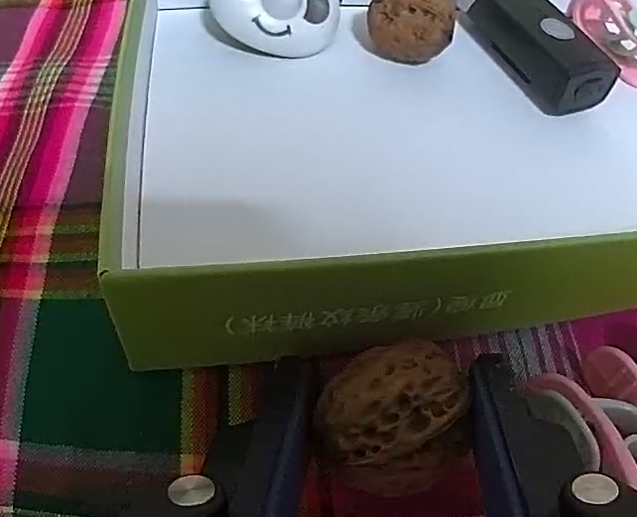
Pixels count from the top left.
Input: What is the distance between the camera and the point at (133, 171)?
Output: 148 millimeters or so.
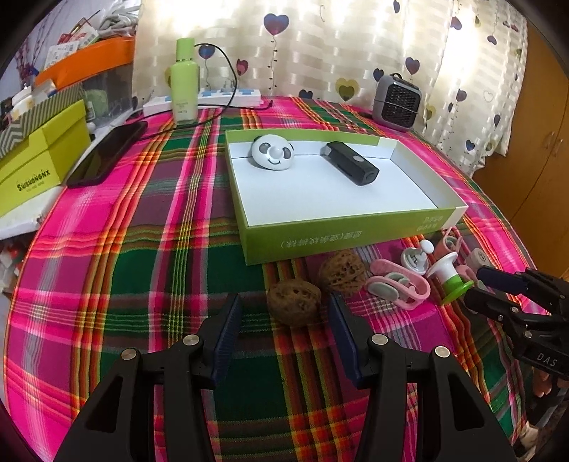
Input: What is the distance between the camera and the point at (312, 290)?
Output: 115 millimeters or so.
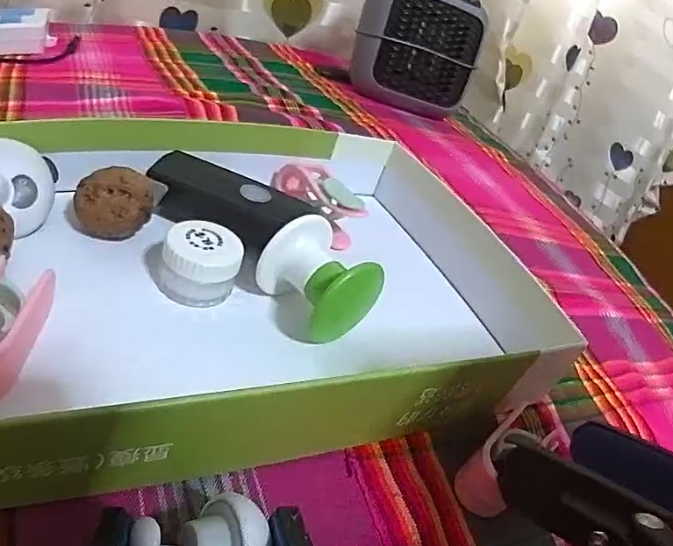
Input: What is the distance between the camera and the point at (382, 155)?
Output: 284 millimeters or so.
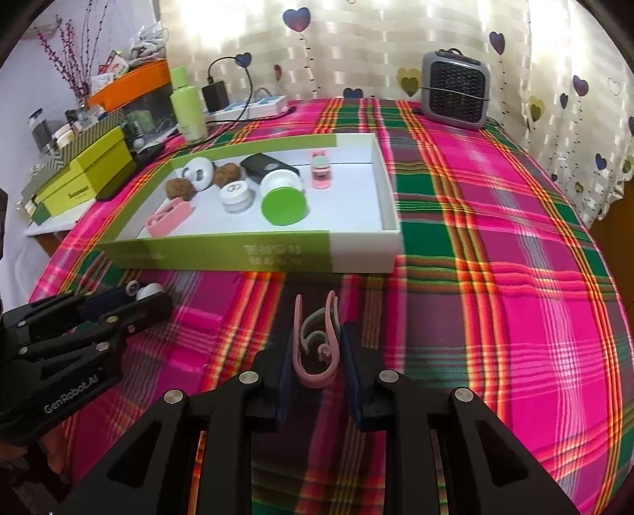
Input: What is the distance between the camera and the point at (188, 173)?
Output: 233 millimeters or so.
